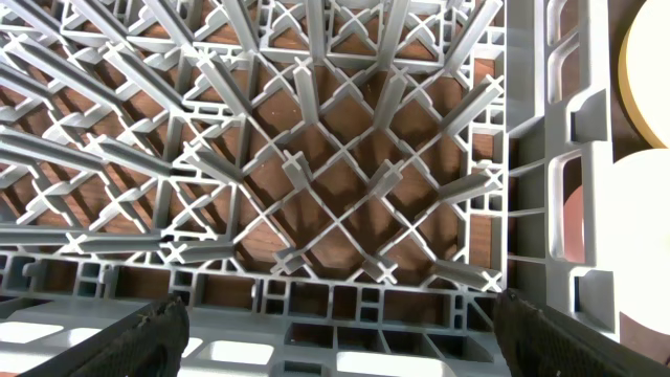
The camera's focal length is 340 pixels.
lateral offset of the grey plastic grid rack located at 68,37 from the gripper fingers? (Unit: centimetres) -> Left 21.9 centimetres.
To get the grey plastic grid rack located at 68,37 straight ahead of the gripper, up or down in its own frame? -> Up.
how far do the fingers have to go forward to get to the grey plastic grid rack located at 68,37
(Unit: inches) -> About 9.1 inches.
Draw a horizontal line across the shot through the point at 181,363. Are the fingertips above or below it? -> Above.
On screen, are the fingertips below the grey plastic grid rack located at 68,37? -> Yes.
